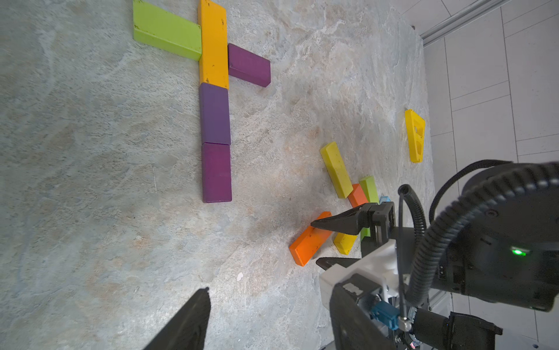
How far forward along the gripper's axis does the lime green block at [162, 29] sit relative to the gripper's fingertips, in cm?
~16.5 centimeters.
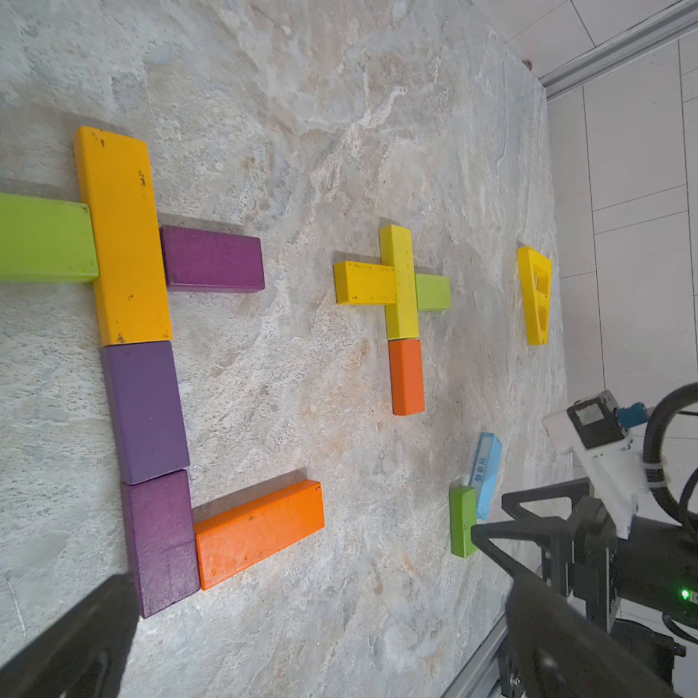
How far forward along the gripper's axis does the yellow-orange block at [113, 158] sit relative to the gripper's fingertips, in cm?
~13.4 centimeters.
